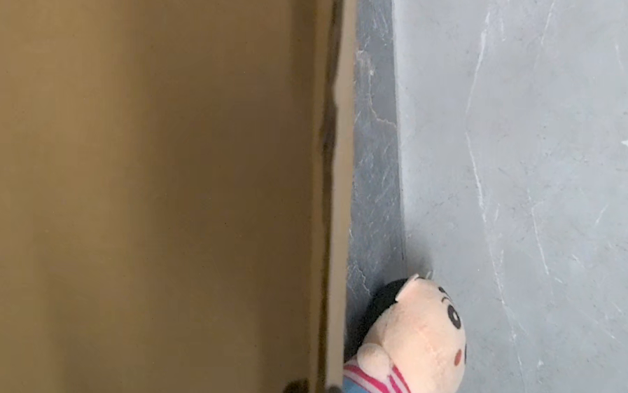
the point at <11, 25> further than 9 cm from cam Yes.
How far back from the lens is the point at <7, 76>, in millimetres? Approximately 145 mm.
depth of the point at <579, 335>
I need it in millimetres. About 487 mm.
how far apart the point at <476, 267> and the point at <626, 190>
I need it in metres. I'd say 0.171 m.
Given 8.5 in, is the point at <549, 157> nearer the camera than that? No.
